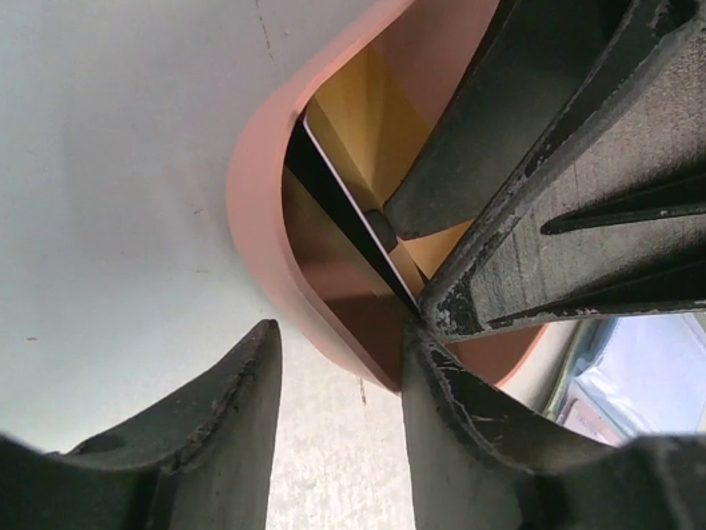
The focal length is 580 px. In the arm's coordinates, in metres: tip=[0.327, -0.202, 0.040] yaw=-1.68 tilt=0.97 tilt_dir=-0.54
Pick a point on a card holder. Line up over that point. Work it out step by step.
Card holder: at (645, 377)
Where the gripper would land: (340, 332)
Error right in the picture: about 0.171 m
Error up in the picture: about -0.038 m
Picture right, in the arm's axes = (cos(yaw), sin(yaw)) = (cos(-1.68), sin(-1.68)) = (-0.109, -0.994)
Picture up, in the arm's axes = (-sin(yaw), cos(yaw)) = (0.994, -0.109)
Move = error right * picture right + error up * picture up = 0.171 * (-0.109, -0.994) + (-0.038) * (0.994, -0.109) = (-0.056, -0.166) m
Target = tip + move = (0.327, -0.202) + (-0.056, -0.166) = (0.271, -0.368) m
Distance to move = sqrt((-0.056)^2 + (-0.166)^2) = 0.175 m
Lined up before moving (within 0.02 m)? 0.175 >= 0.02, so no
